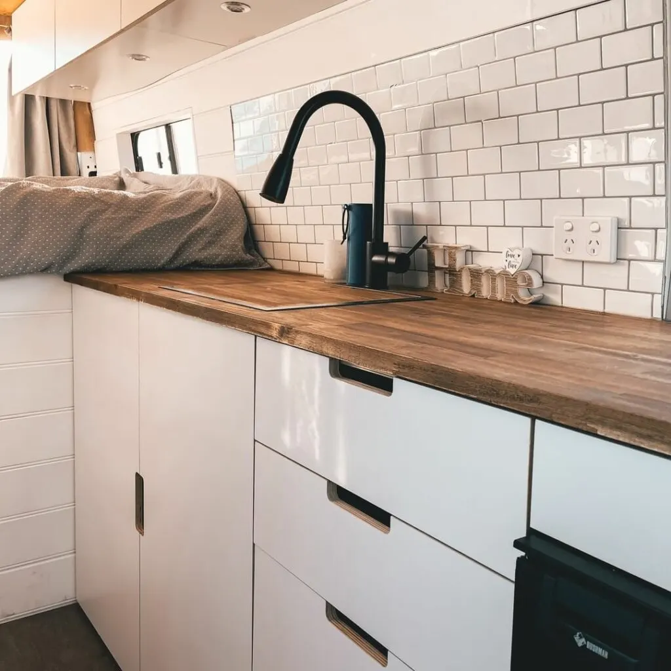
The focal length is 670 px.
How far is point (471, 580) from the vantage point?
30.5 inches

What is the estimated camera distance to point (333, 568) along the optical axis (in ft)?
3.29

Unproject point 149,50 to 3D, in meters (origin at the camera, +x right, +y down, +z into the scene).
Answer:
(-0.67, -1.03, 2.41)

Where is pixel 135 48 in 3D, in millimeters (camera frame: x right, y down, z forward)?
(-720, -1035, 2416)

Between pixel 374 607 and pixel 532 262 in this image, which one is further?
pixel 532 262

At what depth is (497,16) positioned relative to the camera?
1424 mm

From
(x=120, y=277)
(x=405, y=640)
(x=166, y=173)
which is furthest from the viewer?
(x=166, y=173)

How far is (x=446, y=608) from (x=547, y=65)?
1.07 m

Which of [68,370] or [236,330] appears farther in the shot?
[68,370]

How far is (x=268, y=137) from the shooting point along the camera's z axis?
225cm

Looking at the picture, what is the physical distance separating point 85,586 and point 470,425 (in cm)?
172

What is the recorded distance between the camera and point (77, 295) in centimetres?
197

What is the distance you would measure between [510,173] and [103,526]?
144 centimetres

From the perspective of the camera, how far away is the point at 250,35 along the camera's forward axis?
2.16m

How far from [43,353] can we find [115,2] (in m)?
1.16

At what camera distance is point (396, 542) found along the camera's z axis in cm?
88

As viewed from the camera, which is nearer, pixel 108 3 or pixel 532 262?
pixel 532 262

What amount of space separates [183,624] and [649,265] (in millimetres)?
1213

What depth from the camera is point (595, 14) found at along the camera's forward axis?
125cm

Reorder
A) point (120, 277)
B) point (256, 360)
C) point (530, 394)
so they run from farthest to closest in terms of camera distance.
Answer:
point (120, 277), point (256, 360), point (530, 394)

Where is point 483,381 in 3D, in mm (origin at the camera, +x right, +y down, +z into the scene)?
(161, 50, 729)

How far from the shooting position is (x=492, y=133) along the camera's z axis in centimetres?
149

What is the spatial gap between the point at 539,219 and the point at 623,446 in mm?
914
